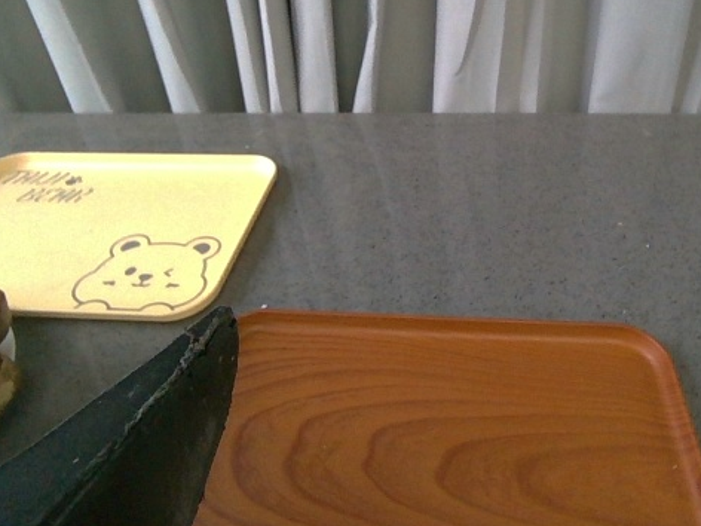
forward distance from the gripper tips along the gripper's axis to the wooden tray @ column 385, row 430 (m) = 0.156
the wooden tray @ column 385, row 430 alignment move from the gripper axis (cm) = left 3.7; down 22.7
